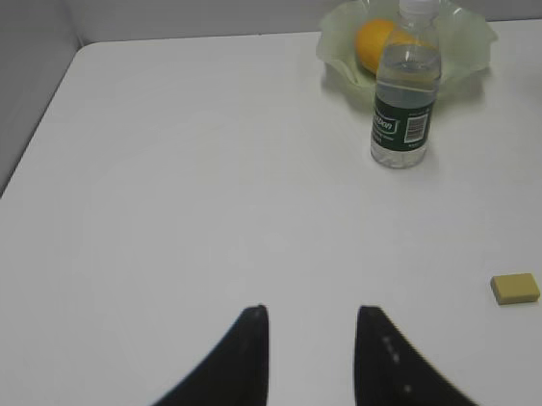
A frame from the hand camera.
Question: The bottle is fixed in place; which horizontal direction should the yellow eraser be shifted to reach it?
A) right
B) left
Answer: B

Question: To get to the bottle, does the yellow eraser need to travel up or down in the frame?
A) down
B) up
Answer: B

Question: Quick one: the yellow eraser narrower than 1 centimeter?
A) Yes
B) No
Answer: B

